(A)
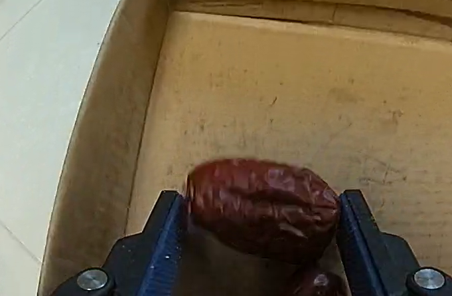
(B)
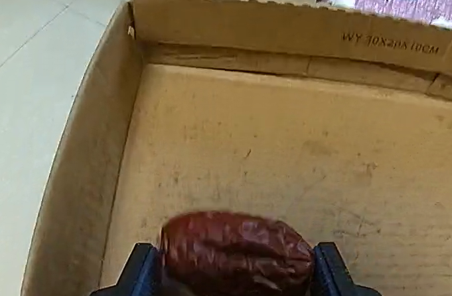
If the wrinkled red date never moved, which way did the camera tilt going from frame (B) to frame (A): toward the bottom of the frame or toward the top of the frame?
toward the bottom of the frame
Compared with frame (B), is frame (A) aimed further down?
yes
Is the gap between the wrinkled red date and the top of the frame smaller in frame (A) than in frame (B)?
yes
